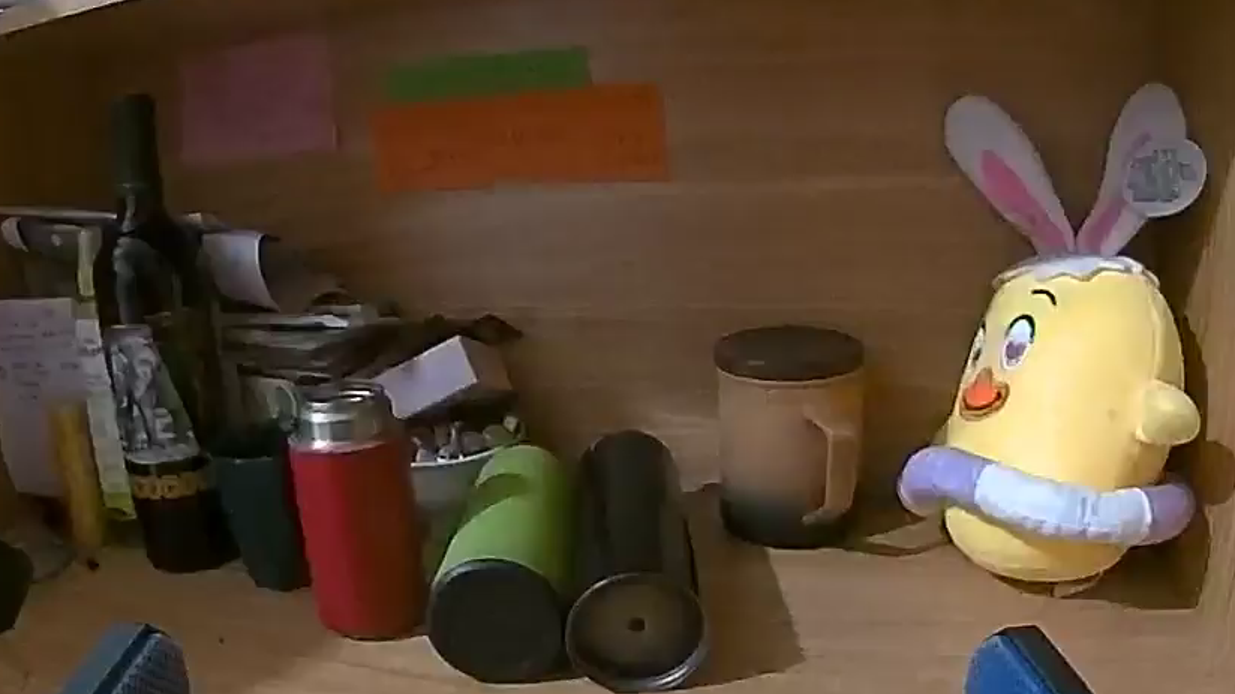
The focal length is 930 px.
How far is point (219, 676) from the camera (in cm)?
42.9
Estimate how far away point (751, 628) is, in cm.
45.4
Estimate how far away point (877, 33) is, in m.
0.52
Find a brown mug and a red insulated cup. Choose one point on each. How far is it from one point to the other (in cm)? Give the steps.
Brown mug: pixel (786, 379), depth ≈ 50.3 cm
Red insulated cup: pixel (352, 489), depth ≈ 44.2 cm
Gap in the image plane ≈ 23.1 cm
Depth gap = 50.3 − 44.2 = 6.1 cm
Straight-line distance = √(gap in the image plane² + depth gap²) = √(23.1² + 6.1²) = 23.9 cm
